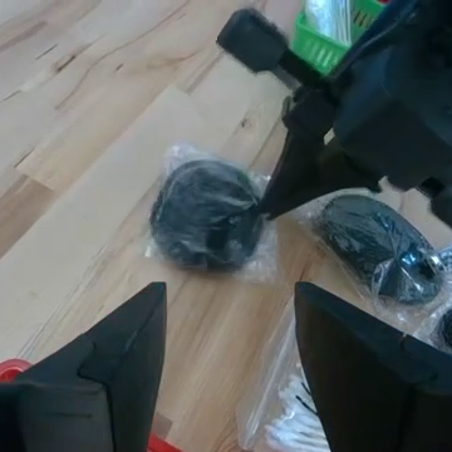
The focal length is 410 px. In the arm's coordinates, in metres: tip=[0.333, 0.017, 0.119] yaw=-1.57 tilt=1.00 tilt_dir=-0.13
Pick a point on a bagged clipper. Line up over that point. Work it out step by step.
Bagged clipper: pixel (212, 232)
Spot straight below the gripper: (169, 411)
Gap right in the picture ≈ 0.021 m
Gap up in the picture ≈ 0.106 m
Picture right, in the arm's axes = (cos(yaw), sin(yaw)) = (cos(-1.57), sin(-1.57)) = (0.001, -1.000)
Picture up, in the arm's axes = (-sin(yaw), cos(yaw)) = (1.000, 0.001)
Move = gap right · picture right + gap up · picture up = 0.021 · (0.001, -1.000) + 0.106 · (1.000, 0.001) = (0.106, -0.021) m
Goal = tip + move = (0.333, 0.017) + (0.106, -0.021) = (0.439, -0.004) m
Distance to move = √(0.106² + (-0.021)²) = 0.108 m
Lined up already (within 0.02 m)? 0.108 ≥ 0.02, so no
